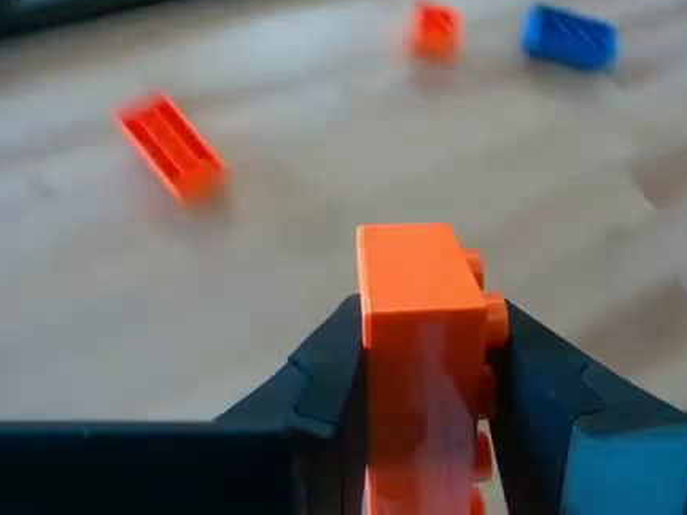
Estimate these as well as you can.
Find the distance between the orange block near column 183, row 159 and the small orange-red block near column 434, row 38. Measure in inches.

7.5

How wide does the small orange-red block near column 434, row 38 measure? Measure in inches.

1.4

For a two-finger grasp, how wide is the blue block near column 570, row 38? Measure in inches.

1.4

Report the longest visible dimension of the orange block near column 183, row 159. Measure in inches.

2.8

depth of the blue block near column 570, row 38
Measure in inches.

14.9

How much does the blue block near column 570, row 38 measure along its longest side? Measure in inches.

2.7

